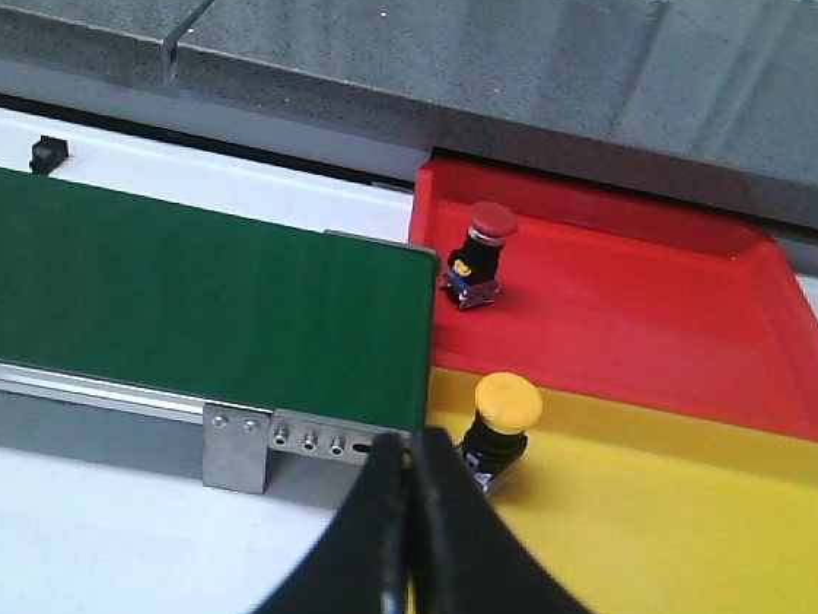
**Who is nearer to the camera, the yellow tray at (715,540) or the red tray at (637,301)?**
the yellow tray

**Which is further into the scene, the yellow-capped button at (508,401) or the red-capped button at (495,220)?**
the red-capped button

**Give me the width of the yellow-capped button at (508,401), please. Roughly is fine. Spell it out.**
thirty-five millimetres

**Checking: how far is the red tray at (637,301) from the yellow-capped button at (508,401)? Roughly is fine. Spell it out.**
two hundred fifty-one millimetres

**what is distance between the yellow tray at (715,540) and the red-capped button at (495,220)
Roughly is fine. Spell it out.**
two hundred forty-two millimetres

